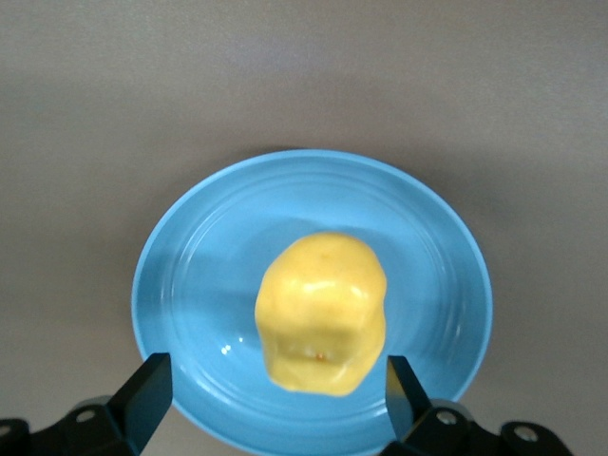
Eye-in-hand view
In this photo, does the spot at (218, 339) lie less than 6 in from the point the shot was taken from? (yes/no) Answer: No
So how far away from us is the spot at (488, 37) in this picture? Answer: Its depth is about 7.1 in.
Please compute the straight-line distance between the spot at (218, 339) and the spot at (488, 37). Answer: About 8.7 in.
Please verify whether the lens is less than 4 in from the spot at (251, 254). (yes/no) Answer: No
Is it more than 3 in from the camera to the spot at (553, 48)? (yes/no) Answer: Yes
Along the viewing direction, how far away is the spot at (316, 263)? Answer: Depth: 6.6 in.
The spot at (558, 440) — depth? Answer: Its depth is about 3.7 in.
